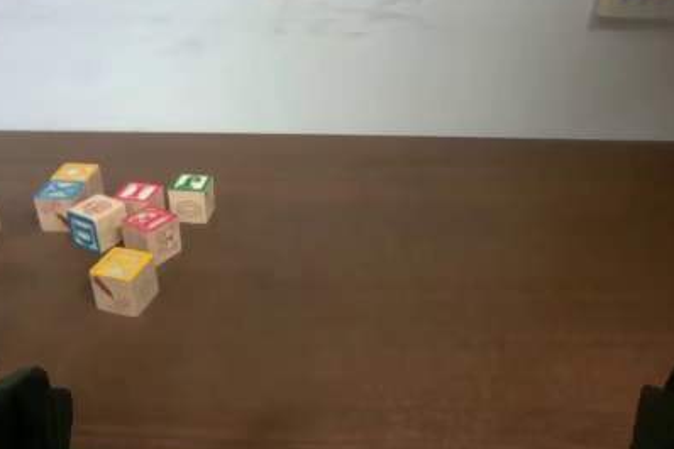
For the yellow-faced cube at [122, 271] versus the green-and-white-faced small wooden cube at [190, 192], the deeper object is the green-and-white-faced small wooden cube.
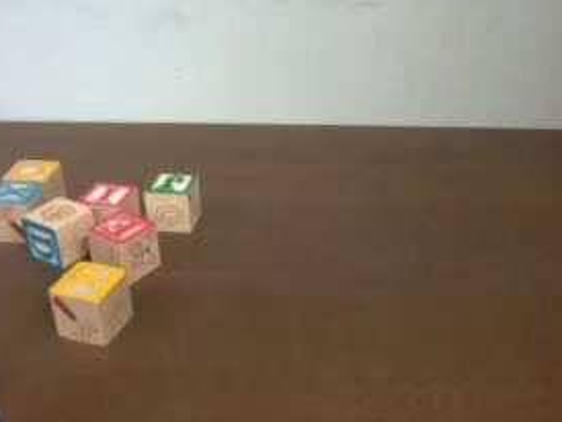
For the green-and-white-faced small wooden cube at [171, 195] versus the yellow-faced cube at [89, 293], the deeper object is the green-and-white-faced small wooden cube.
